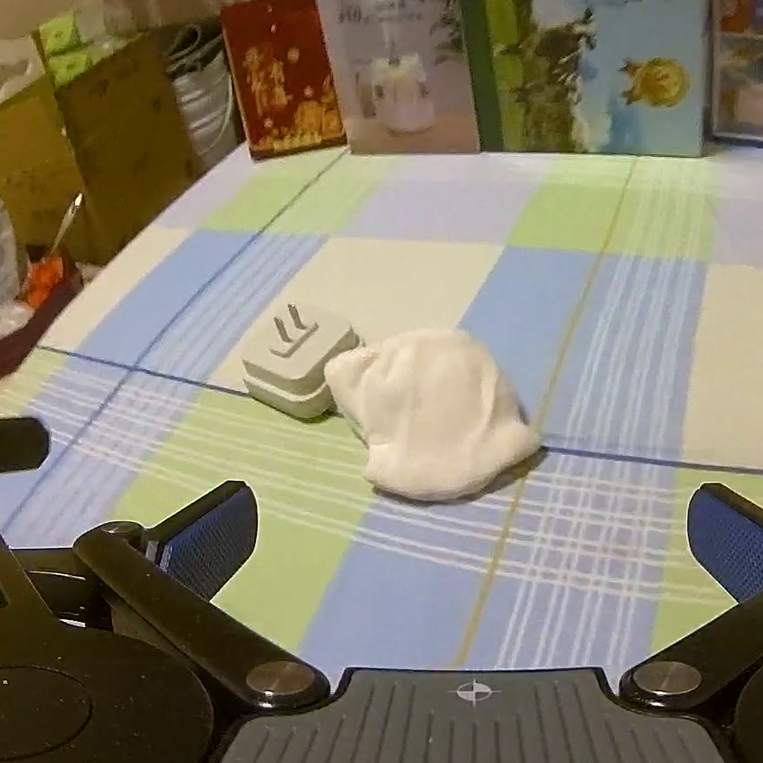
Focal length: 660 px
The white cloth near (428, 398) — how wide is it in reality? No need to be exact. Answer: Around 8 cm.
